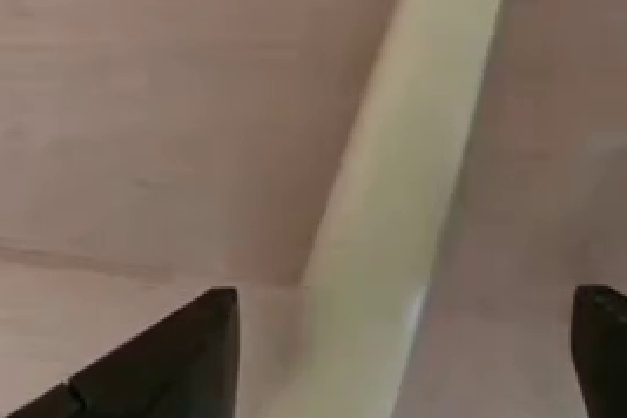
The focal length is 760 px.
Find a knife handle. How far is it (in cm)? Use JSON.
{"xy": [383, 231], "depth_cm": 11.0}
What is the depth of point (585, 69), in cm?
10.3
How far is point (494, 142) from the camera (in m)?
0.110
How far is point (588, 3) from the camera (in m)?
0.100
